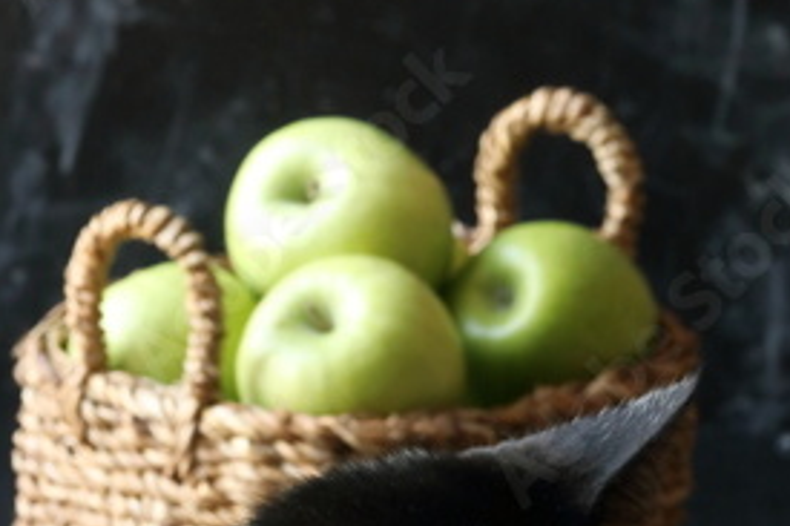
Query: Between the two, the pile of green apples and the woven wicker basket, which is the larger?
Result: woven wicker basket
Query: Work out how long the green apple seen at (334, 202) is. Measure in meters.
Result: 0.078
